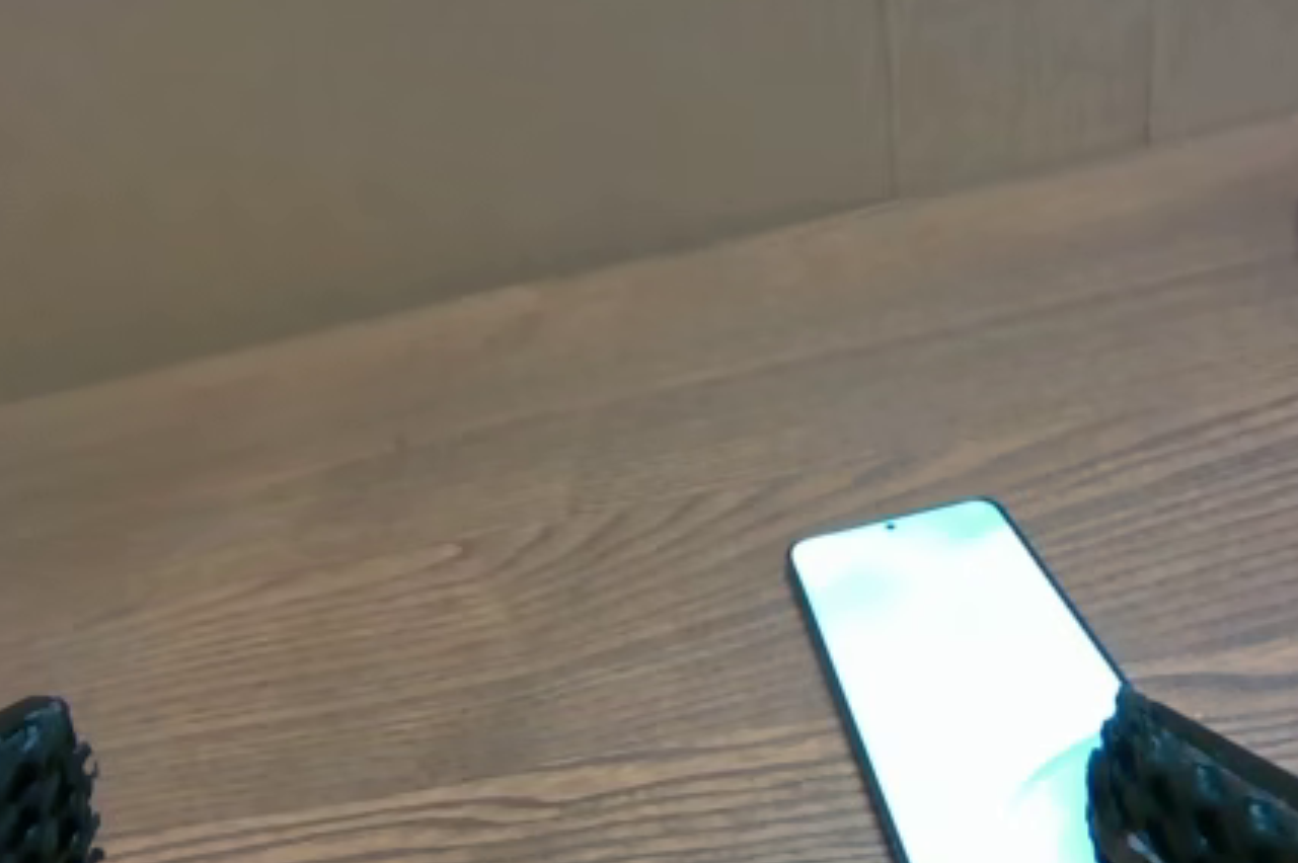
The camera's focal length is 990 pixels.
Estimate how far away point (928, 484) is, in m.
0.37
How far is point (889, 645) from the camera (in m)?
0.30
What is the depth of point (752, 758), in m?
0.29
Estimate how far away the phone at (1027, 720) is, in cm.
27.4
